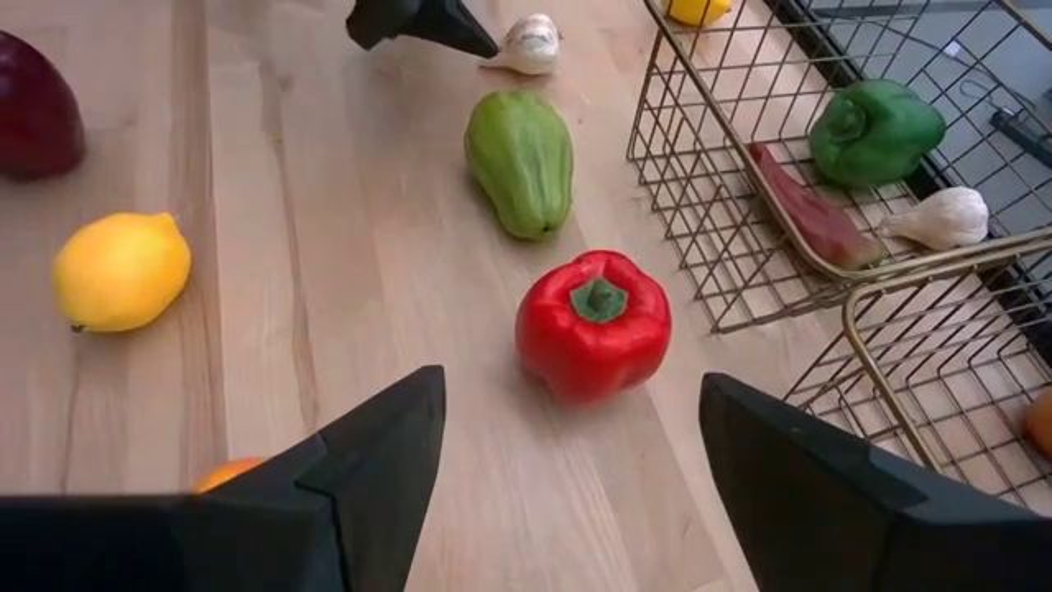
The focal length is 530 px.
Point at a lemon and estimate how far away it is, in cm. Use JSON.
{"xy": [122, 260], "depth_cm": 26.7}
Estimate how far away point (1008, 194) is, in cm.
44.5
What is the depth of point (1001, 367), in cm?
36.9
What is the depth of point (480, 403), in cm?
30.4
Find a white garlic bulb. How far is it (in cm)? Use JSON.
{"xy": [944, 222], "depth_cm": 38.6}
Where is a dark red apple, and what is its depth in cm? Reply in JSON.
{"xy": [41, 125], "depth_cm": 30.3}
